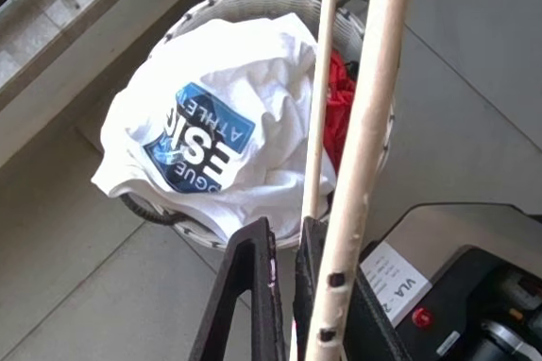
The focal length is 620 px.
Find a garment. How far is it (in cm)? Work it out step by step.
Pixel: (206, 126)
Opposite edges: (194, 218), (213, 20)
Size in the image = sqrt((213 - 194)**2 + (218 - 20)**2) = 199 px
Actual size ~ 25.7 cm
Depth = focal length * actual size / size in the image = 620 * 25.7 / 199 = 80.1 cm
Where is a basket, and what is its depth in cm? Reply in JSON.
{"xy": [269, 0], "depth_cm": 86.0}
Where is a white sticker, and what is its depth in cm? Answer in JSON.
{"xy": [399, 283], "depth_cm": 89.8}
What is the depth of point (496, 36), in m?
1.17
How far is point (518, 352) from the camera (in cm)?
93.6
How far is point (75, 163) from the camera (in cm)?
118.6
